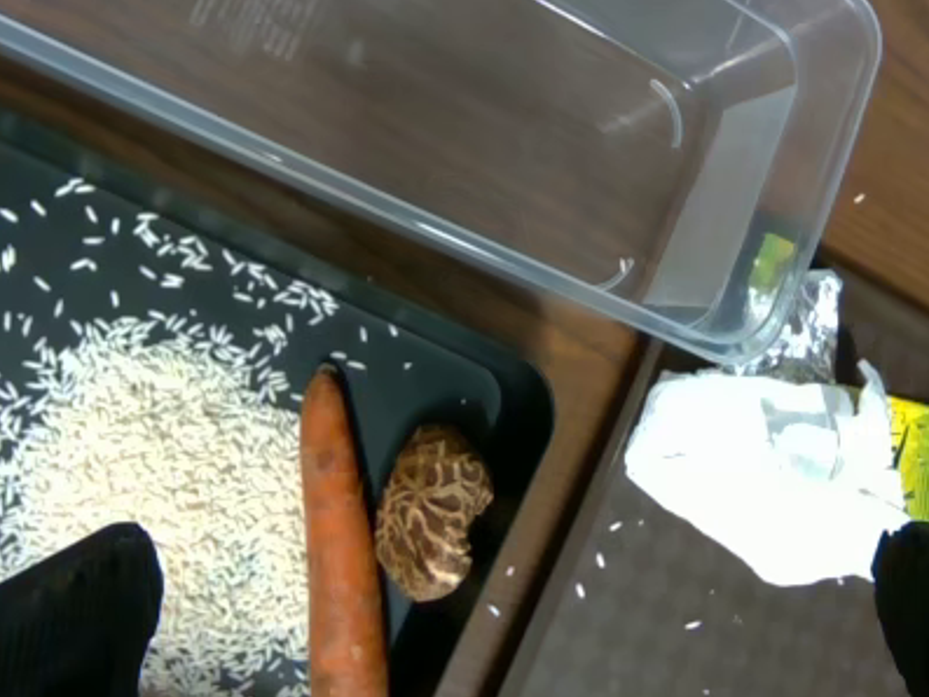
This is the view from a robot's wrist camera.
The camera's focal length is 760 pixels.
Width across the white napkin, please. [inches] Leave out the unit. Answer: 4.2
